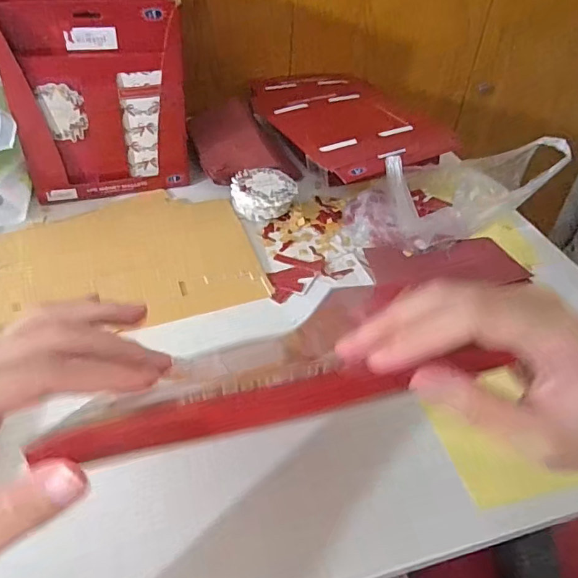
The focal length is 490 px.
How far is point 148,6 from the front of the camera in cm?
52.8

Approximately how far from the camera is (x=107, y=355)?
7.69 inches

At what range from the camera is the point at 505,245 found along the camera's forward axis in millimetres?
669

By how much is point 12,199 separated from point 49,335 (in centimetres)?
45.9

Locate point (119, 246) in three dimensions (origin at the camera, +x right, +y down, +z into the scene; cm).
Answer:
(-20.8, -5.3, 59.3)

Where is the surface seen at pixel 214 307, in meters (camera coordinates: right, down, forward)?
(-0.080, 0.019, 0.530)

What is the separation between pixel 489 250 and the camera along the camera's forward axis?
642mm

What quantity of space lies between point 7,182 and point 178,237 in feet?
0.69

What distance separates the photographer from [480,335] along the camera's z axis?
7.26 inches

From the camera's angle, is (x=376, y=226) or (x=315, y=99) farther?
(x=315, y=99)

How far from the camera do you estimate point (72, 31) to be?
519 mm

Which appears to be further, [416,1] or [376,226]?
[416,1]

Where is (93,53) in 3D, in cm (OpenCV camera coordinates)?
(-22.5, -27.1, 54.2)

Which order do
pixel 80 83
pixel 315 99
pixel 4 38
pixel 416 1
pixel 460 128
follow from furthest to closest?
pixel 460 128 → pixel 416 1 → pixel 315 99 → pixel 80 83 → pixel 4 38

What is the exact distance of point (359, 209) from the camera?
25.45 inches

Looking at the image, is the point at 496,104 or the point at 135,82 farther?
the point at 496,104

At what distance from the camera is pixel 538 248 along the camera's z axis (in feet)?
2.14

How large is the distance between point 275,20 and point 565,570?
2.933ft

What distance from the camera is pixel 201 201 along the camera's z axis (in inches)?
25.99

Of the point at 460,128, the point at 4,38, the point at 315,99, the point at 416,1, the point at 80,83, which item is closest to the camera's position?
the point at 4,38

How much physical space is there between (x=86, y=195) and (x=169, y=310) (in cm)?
24.4

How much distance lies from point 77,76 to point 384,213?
402 millimetres

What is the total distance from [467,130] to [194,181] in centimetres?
68.0
